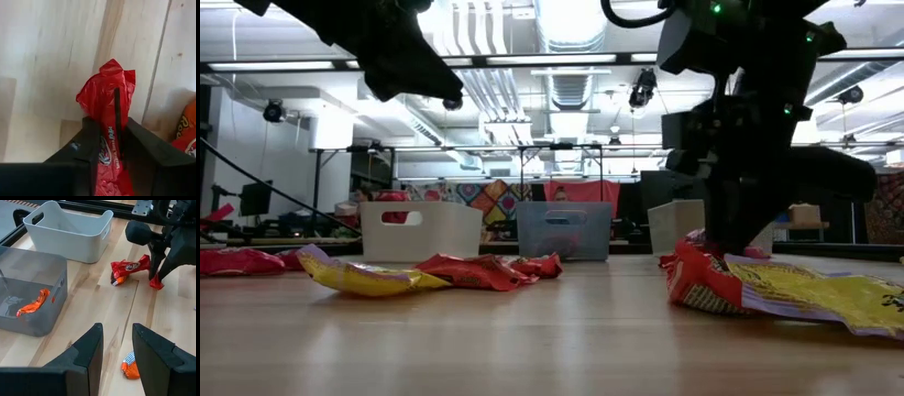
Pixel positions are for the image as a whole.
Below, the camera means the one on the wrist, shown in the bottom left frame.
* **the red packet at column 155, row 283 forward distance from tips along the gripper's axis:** 27.0 centimetres
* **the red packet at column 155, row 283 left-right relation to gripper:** right
